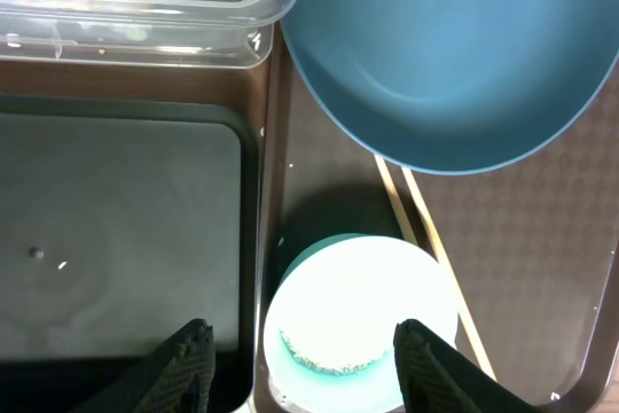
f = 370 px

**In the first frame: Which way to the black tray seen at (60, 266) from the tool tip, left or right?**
Left.

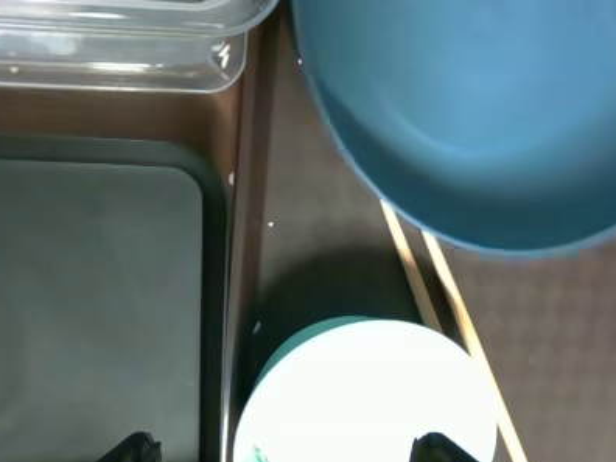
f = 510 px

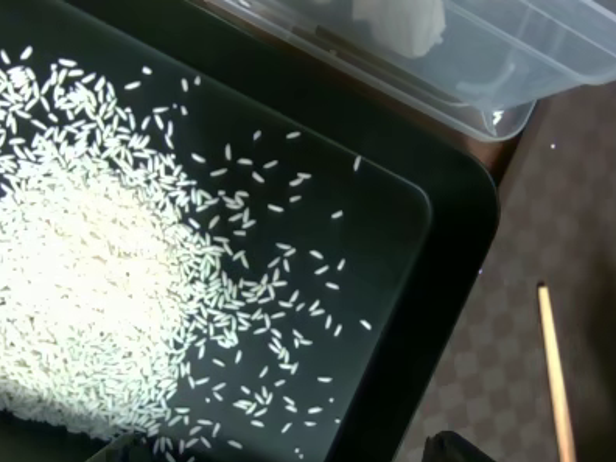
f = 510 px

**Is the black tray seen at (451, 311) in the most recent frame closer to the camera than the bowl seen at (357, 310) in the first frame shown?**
Yep.

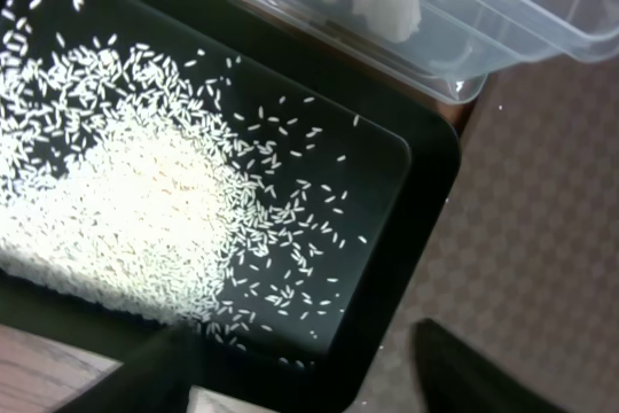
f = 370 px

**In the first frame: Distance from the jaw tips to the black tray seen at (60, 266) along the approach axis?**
4.7 inches.

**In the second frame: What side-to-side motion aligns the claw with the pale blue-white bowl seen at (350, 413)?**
1.4 inches right.

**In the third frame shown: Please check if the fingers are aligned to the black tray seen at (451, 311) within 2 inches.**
Nope.

